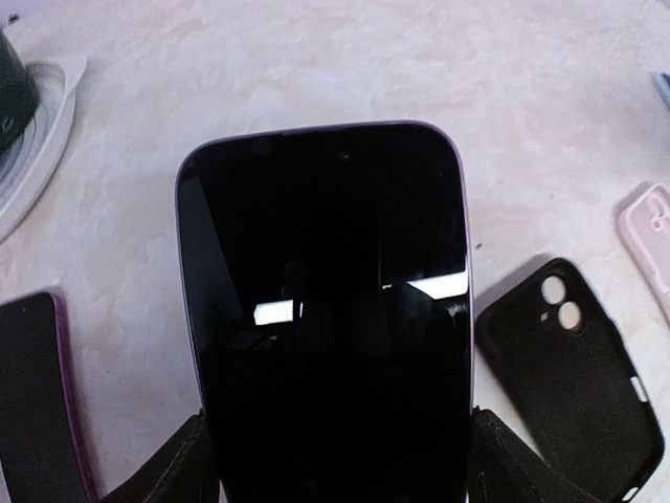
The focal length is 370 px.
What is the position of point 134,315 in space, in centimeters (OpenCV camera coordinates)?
(-10.6, 3.3, 17.3)

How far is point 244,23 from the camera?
256mm

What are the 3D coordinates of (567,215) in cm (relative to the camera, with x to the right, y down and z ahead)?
(14.5, -2.3, 20.0)

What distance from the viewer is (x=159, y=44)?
25.0cm

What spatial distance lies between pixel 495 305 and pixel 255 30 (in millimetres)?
260

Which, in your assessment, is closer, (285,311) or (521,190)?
(285,311)

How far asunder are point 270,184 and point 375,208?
25 millimetres

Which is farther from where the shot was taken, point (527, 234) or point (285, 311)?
point (527, 234)

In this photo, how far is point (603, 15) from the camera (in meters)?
0.306

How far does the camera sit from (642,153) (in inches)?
8.83

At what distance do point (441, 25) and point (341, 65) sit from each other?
4.13 inches

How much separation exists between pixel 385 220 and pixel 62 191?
0.230m

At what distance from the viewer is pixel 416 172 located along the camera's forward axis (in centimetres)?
8.4

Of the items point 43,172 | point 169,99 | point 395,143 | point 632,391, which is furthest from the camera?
point 169,99

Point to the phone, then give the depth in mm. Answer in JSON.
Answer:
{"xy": [325, 283], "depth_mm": 85}

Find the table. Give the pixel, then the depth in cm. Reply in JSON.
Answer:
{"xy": [345, 63], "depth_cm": 23.8}

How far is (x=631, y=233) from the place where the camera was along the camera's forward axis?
197mm

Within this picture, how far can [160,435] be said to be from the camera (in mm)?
152

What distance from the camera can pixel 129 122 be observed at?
0.219 m
